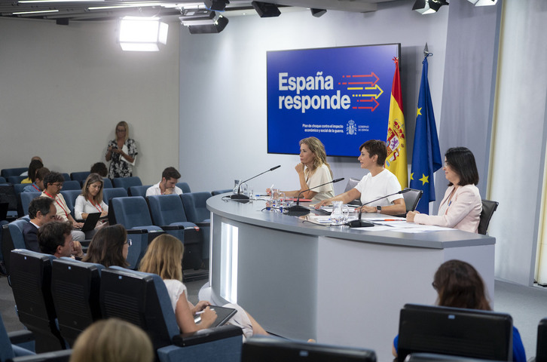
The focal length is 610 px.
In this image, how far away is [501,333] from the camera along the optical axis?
2320 mm

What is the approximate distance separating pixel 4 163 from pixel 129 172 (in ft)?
7.33

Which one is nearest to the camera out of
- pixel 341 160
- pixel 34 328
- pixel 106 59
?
pixel 34 328

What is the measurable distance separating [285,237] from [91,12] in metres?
7.09

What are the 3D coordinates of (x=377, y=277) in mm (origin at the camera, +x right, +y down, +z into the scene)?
(673, 624, 3992)

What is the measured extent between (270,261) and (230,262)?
2.21 ft

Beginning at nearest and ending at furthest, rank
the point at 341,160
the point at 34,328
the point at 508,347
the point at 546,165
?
the point at 508,347 → the point at 34,328 → the point at 546,165 → the point at 341,160

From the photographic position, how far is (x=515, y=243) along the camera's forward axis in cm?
675

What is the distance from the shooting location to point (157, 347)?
318cm

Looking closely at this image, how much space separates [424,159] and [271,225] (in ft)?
10.6

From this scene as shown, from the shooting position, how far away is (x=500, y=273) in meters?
6.95

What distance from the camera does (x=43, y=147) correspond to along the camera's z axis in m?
11.4

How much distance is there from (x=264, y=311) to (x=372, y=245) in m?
1.19

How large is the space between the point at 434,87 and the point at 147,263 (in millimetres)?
5124

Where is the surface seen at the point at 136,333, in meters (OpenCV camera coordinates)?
(-0.37, 0.41, 1.66)

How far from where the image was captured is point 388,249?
3912mm

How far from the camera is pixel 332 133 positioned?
835 cm

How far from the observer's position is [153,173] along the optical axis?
11562 mm

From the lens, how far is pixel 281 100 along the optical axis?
29.3ft

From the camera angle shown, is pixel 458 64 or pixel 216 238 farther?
pixel 458 64

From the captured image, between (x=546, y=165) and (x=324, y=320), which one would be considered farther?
(x=546, y=165)

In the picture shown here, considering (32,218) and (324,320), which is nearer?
(324,320)

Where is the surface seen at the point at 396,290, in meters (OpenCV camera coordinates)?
(0.78, 0.70, 3.91)
